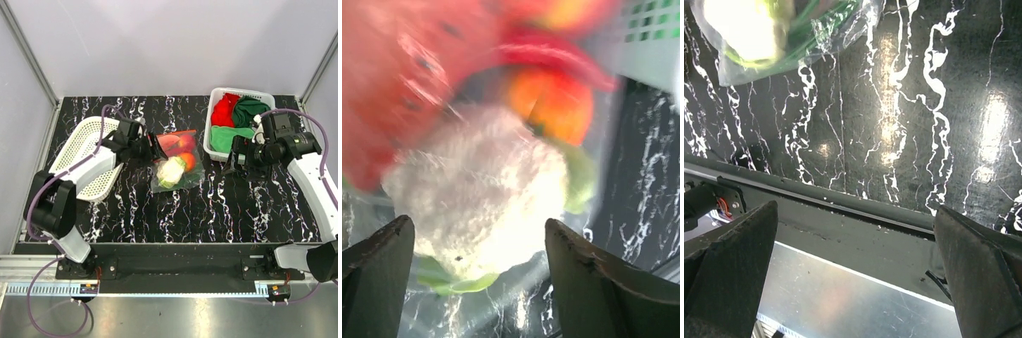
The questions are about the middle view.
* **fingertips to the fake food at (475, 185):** 2.4 cm
